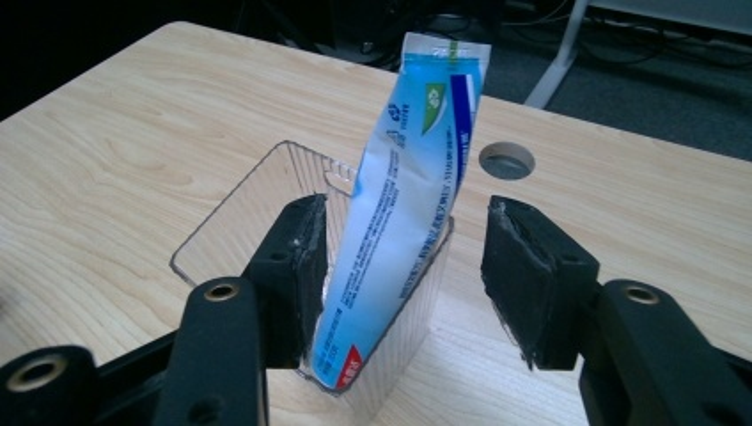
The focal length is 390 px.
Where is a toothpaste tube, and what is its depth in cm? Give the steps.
Position in the image: (414, 162)
Endpoints: (338, 389), (454, 41)
Apparent size = √((454 - 338)² + (389 - 41)²) = 367 px
Physical size ≈ 13.4 cm
Depth = focal length × physical size / apparent size = 390 × 13.4 / 367 = 14.2 cm
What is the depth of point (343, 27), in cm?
159.1
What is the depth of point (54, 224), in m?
0.348
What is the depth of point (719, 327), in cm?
24.8
